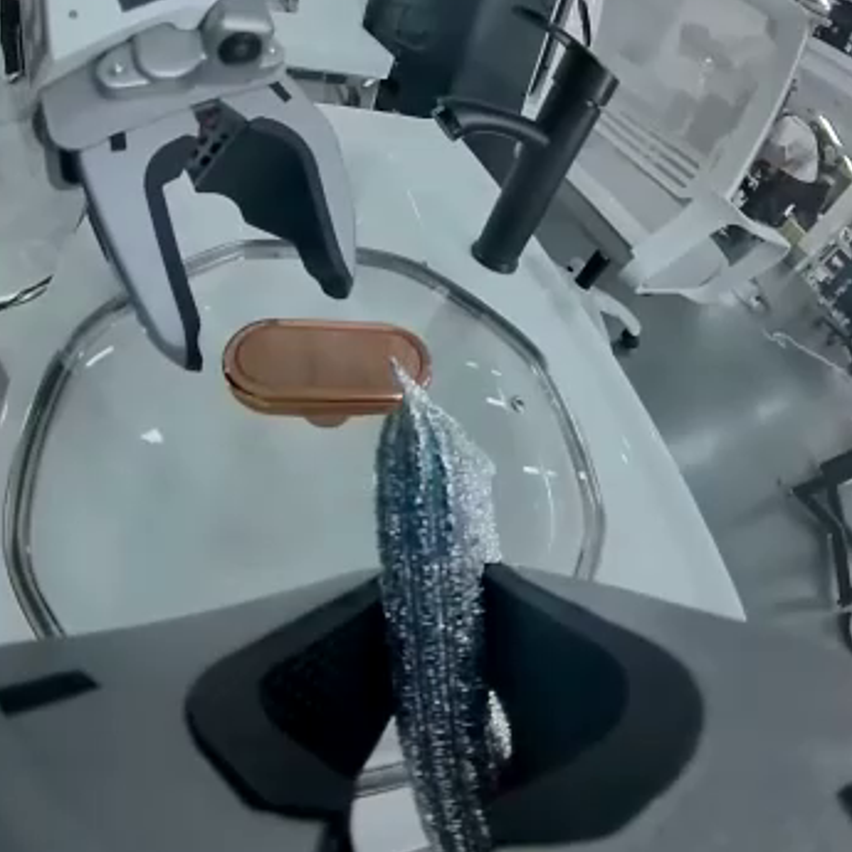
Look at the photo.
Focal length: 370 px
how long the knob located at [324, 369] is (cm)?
Roughly 7.4 centimeters at its longest.

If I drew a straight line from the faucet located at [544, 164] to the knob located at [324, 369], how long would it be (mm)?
Close to 231 millimeters.

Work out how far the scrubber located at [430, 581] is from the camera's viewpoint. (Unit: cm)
I'd estimate 7.8 centimeters.

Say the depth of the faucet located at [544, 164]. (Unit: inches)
It's about 9.8 inches away.

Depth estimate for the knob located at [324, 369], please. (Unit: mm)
Close to 125 millimeters.

